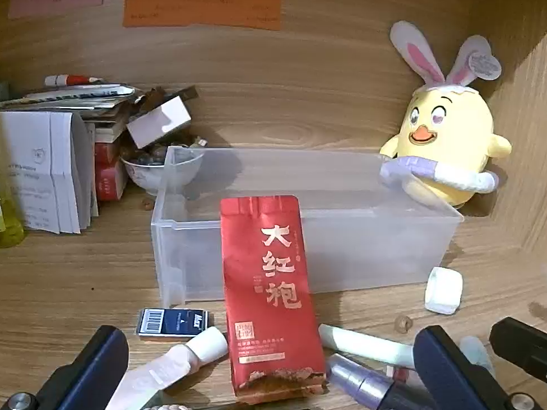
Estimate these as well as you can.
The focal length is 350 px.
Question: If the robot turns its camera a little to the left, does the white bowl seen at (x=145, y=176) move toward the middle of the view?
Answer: Yes.

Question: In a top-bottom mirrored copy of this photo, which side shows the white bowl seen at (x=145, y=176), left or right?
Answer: Left.

